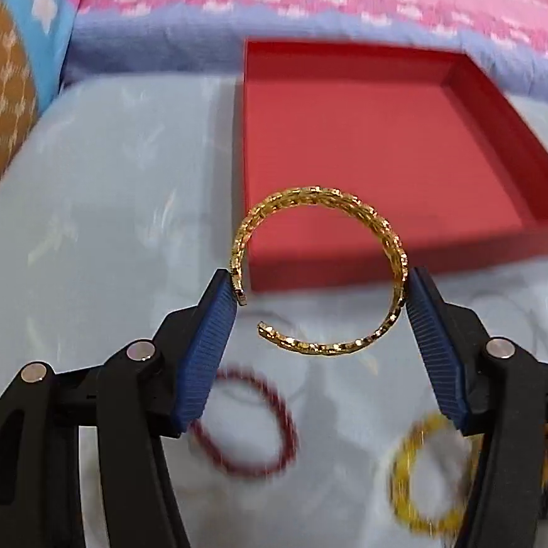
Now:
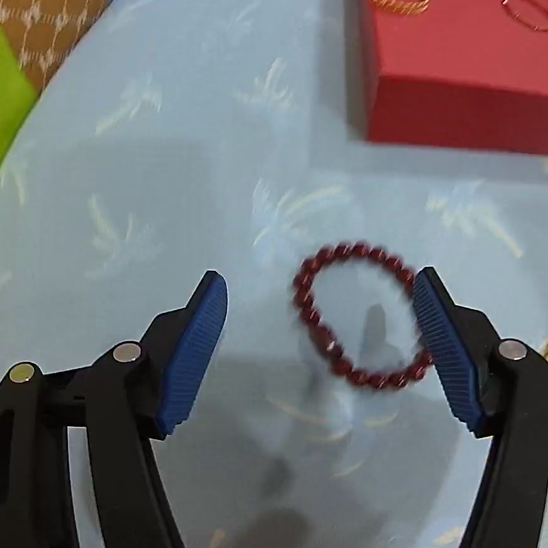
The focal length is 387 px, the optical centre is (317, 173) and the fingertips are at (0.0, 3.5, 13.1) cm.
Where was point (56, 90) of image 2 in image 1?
out of view
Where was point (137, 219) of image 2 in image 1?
[64, 341]
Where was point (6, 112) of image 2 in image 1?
out of view
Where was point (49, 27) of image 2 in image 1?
out of view
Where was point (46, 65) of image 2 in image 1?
out of view
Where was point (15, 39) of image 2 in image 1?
out of view
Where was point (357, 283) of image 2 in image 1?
[235, 403]
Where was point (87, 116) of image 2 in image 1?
[20, 243]
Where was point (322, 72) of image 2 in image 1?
[214, 204]
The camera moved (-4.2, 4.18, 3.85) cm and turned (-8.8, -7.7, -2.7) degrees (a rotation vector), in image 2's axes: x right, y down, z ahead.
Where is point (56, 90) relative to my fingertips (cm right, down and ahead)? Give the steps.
Same point in image 1: out of view, so can't triangulate
Estimated depth ≈ 22.3 cm
Right of the camera ≈ -18.4 cm
Down from the camera ≈ -5.8 cm
From the fingertips = (right, down, depth) − fingertips = (-18.4, -5.8, 22.3) − (0.0, 3.5, 13.1) = (-18.4, -9.3, 9.2) cm
Would closing now pinch that exact spot? no
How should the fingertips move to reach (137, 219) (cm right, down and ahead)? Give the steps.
Same point in image 1: (64, 341)
Lens distortion: too large to triangulate
Estimated depth ≈ 17.1 cm
Right of the camera ≈ -8.6 cm
Down from the camera ≈ 2.2 cm
From the fingertips = (right, down, depth) − fingertips = (-8.6, 2.2, 17.1) − (0.0, 3.5, 13.1) = (-8.6, -1.3, 4.0) cm
Would closing now pinch that exact spot? no
